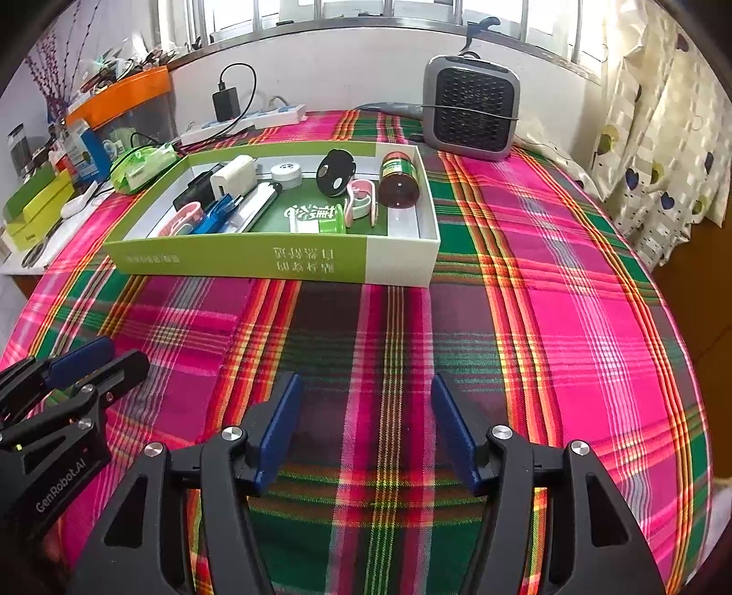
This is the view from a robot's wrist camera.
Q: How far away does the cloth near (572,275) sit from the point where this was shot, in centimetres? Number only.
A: 17.2
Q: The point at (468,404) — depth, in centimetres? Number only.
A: 8.8
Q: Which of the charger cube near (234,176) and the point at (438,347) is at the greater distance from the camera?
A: charger cube near (234,176)
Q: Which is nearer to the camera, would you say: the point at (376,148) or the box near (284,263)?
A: box near (284,263)
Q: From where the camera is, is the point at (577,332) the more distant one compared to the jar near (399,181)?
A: No
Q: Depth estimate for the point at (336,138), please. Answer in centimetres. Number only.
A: 34.0
